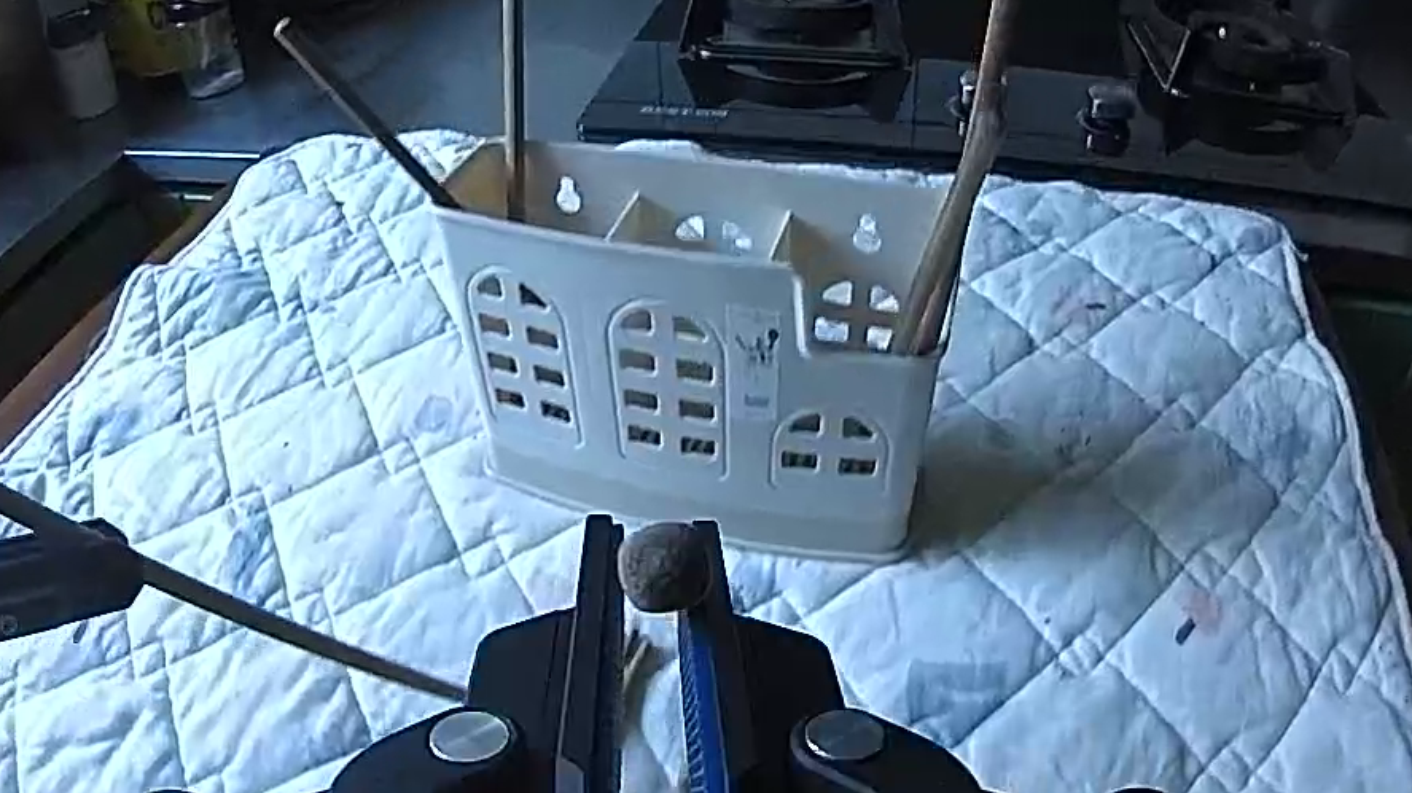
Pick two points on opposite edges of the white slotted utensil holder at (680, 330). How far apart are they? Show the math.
Actual size: about 18.8 cm
Edge pixels: (458, 320), (934, 375)
Size in the image = sqrt((934 - 458)^2 + (375 - 320)^2) = 479 px
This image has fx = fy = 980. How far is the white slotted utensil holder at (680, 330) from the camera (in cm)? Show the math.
Depth = focal length * actual size / size in the image = 980 * 18.8 / 479 = 38.5 cm
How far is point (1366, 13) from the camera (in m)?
0.896
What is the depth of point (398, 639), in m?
0.374
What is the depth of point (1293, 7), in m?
0.928
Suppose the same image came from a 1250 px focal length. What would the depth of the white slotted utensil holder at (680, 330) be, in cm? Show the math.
Depth = focal length * actual size / size in the image = 1250 * 18.8 / 479 = 49.1 cm
